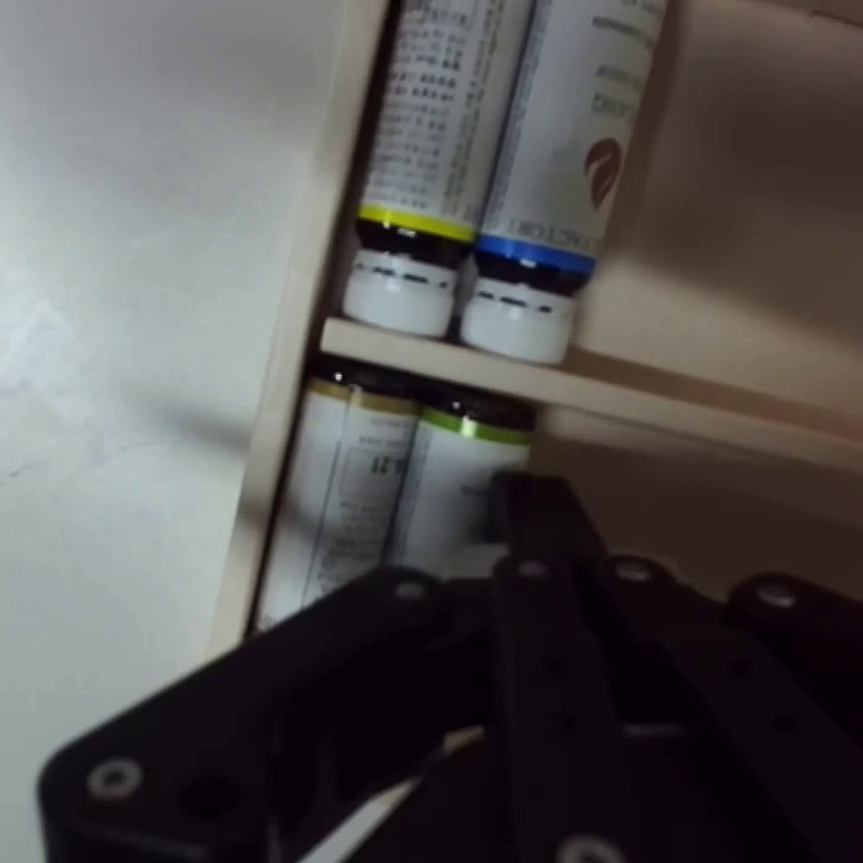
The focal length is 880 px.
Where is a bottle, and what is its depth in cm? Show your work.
Pixel: (459, 40)
Edges: (373, 143), (492, 172)
Span in the image = sqrt((492 - 373)^2 + (172 - 143)^2) = 122 px
Real span ≈ 2.2 cm
Depth = focal length * real span / span in the image = 880 * 2.2 / 122 = 15.9 cm
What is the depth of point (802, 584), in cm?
12.2
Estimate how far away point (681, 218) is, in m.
0.18
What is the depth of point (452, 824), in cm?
8.3
